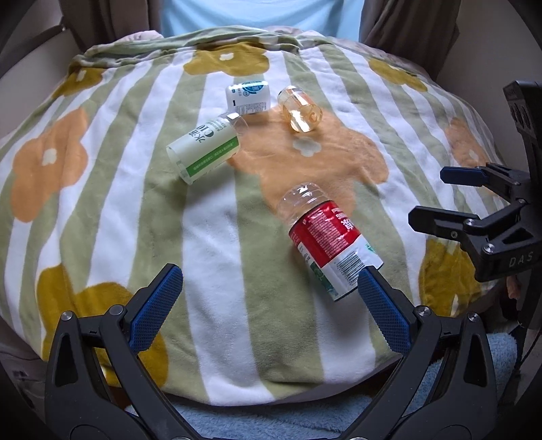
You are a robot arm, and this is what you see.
**Question:** Do you know how wide the red label is?
**Answer:** approx. 53 mm

**Question:** So how far away from us is the red label in this picture?
**Answer:** approx. 195 mm

